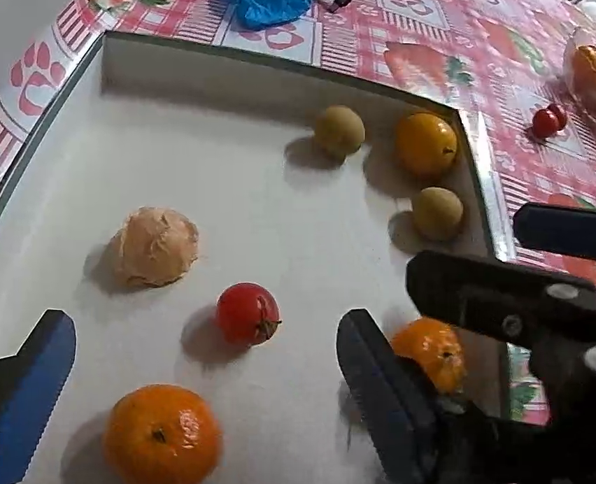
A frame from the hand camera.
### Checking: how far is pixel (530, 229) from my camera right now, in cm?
~15.5 centimetres

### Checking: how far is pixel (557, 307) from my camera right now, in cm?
~7.7 centimetres

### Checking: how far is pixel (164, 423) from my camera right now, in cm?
~11.4 centimetres

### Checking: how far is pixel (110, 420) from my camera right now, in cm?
~11.6 centimetres

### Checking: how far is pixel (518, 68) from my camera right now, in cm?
~35.7 centimetres

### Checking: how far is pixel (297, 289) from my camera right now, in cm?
~18.3 centimetres

